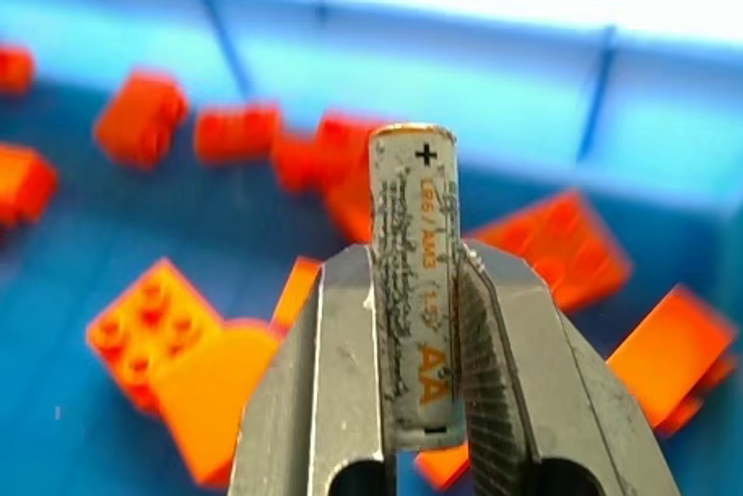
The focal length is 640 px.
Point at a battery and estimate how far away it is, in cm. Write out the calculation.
Pixel: (415, 285)
Edges: (415, 124), (418, 449)
Size in the image = sqrt((418 - 415)^2 + (449 - 124)^2) = 325 px
True size ≈ 4.7 cm
Distance = focal length * true size / size in the image = 640 * 4.7 / 325 = 9.3 cm
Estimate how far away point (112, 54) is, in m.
0.237
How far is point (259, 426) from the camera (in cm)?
6.3
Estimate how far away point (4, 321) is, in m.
0.207
